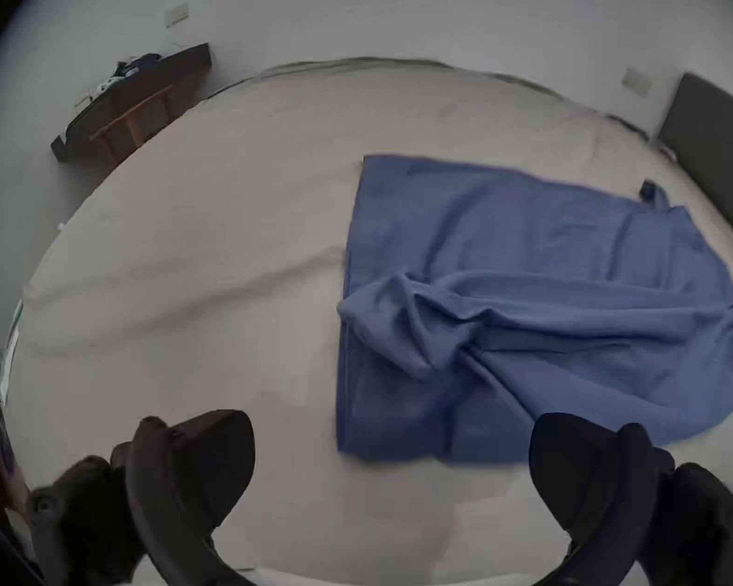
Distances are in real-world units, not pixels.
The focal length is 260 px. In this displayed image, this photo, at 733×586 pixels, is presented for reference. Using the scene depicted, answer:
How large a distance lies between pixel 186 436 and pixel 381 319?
94 millimetres

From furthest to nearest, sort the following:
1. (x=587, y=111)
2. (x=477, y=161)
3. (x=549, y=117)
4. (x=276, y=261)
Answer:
(x=587, y=111) → (x=549, y=117) → (x=477, y=161) → (x=276, y=261)

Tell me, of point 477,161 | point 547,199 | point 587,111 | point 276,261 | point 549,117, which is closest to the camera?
point 276,261

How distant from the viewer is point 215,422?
0.069 metres

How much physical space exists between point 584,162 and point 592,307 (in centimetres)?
34.8

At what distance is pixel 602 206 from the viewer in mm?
241

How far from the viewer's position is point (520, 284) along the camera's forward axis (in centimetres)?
17.4

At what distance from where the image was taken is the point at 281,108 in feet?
1.435

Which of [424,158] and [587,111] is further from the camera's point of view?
[587,111]

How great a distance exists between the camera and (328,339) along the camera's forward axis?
6.45 inches

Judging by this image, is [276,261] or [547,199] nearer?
[276,261]

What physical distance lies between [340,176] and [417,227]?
112 millimetres

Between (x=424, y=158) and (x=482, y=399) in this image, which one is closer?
(x=482, y=399)

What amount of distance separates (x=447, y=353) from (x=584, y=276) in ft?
0.566

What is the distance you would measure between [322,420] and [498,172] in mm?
314

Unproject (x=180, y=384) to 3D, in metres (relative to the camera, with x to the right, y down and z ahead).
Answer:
(-0.130, 0.063, 0.148)

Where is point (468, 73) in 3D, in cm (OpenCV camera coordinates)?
(34.9, -81.5, 69.4)

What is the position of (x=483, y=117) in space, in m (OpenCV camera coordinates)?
(0.211, -0.334, 0.390)

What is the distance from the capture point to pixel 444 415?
12.5 cm

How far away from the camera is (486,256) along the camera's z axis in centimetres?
19.5

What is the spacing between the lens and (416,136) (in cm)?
32.5

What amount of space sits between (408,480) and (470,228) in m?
0.197

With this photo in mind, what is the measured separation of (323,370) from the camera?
0.153 meters
